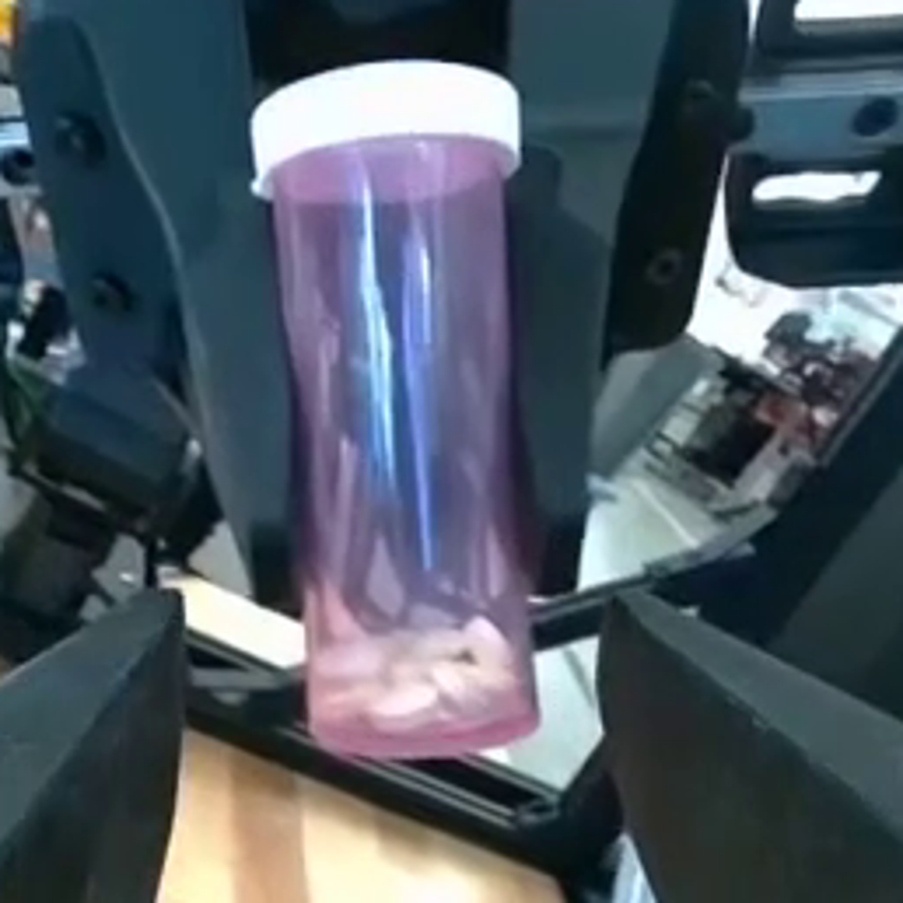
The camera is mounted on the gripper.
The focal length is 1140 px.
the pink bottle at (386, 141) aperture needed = 2.1 cm
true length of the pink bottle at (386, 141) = 6.5 cm
